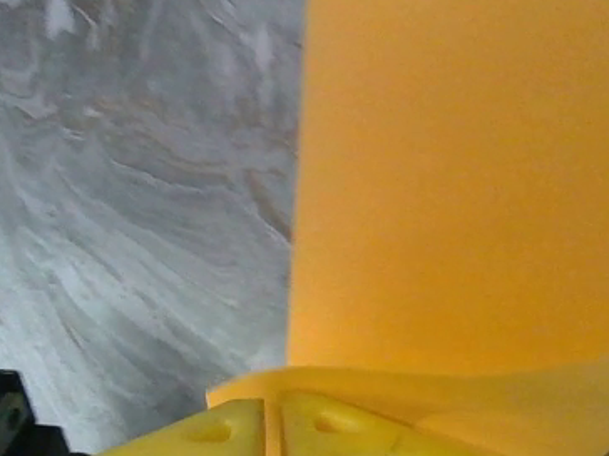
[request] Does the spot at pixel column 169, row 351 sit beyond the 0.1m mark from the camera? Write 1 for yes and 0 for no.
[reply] 1
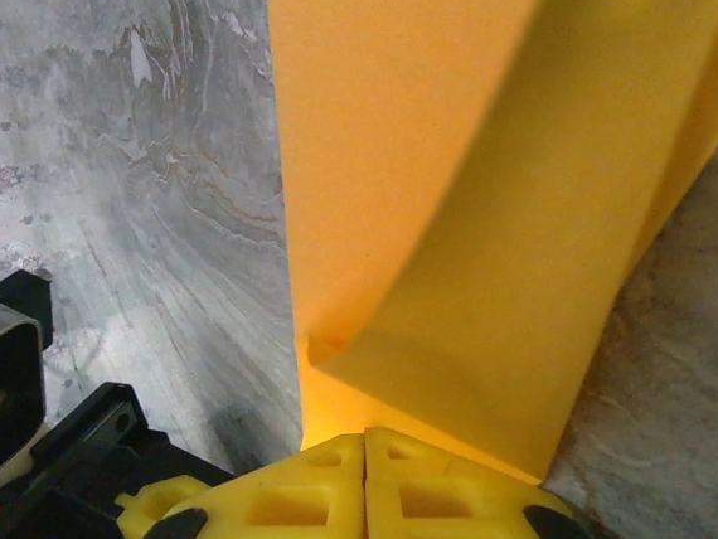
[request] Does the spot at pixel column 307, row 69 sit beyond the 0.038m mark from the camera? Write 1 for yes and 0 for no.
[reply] 1
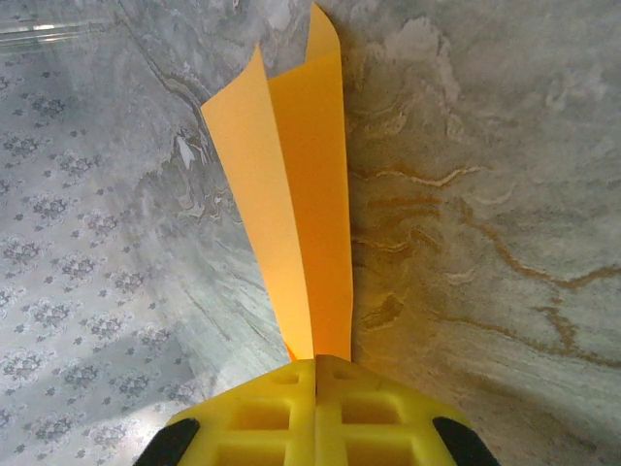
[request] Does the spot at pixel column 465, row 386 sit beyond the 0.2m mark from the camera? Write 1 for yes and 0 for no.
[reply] 0
